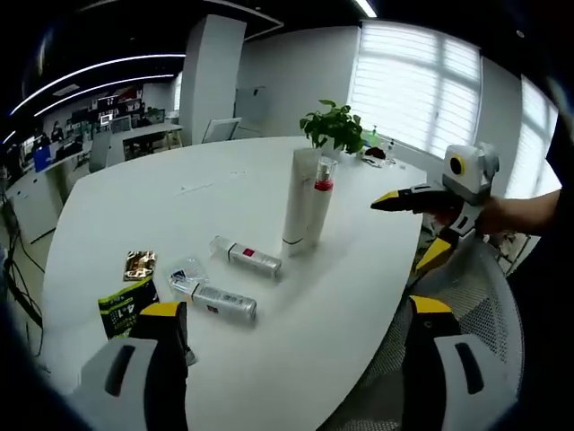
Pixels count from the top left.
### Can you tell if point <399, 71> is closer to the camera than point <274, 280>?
no

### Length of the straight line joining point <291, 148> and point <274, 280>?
0.98 metres

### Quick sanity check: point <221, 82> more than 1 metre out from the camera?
yes

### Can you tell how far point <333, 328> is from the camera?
0.23 metres

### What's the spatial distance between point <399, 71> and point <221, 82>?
2.58 metres

